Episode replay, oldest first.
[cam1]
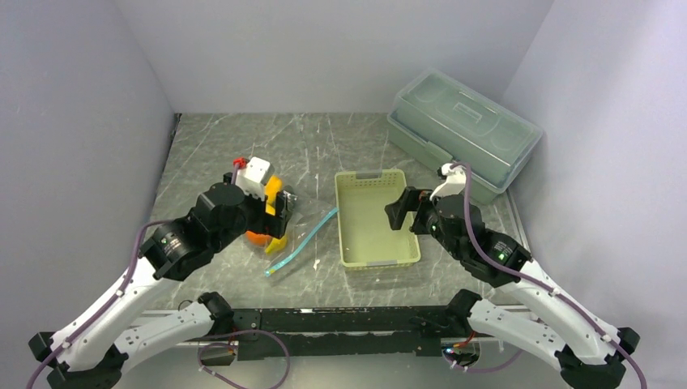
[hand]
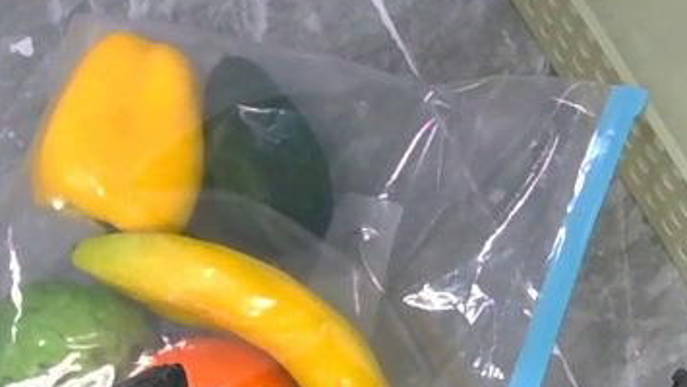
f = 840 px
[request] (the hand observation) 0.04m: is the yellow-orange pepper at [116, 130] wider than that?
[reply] Yes.
